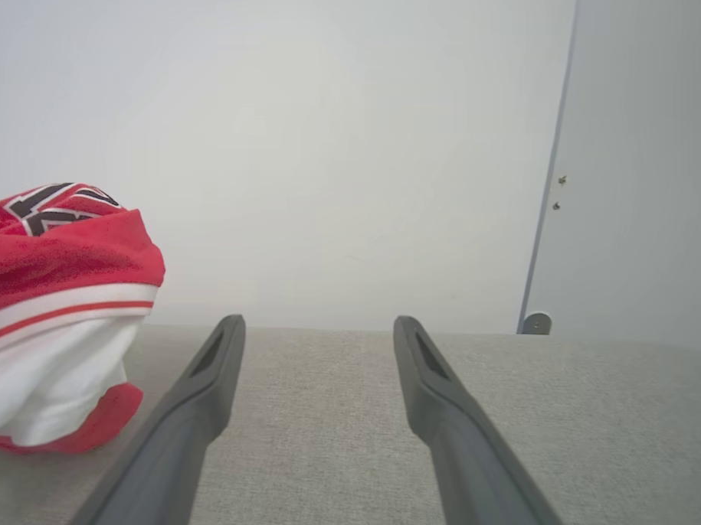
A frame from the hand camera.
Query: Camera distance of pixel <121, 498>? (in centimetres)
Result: About 5.3 cm from the camera.
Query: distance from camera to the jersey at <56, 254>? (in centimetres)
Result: It's roughly 16.1 cm from the lens.
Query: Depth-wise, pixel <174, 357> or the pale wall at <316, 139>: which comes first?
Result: Pixel <174, 357> is closer.
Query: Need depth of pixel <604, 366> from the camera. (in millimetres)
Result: I'd say 346 mm.
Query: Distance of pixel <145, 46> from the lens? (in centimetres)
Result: I'd estimate 50.2 cm.
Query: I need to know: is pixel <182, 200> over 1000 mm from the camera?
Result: no
